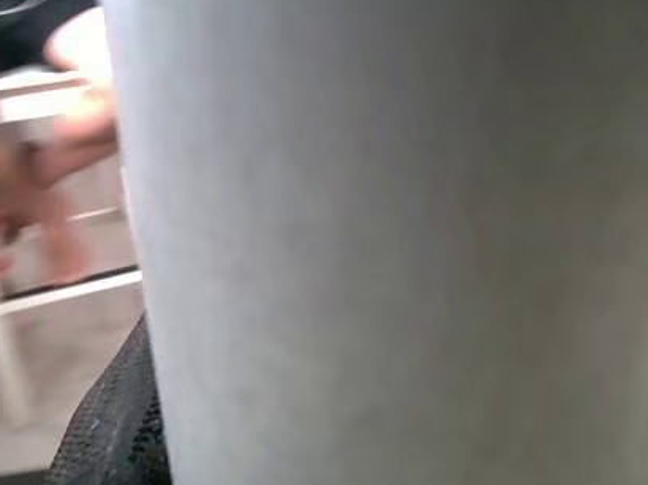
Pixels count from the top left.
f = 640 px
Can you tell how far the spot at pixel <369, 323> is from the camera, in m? 0.052 meters
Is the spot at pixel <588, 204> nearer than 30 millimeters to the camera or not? no
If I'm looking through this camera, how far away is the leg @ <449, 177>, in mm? 46 millimeters
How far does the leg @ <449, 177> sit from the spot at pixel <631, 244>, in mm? 15 millimeters
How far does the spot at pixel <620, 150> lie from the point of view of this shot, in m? 0.046 meters
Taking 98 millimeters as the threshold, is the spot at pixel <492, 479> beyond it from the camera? no
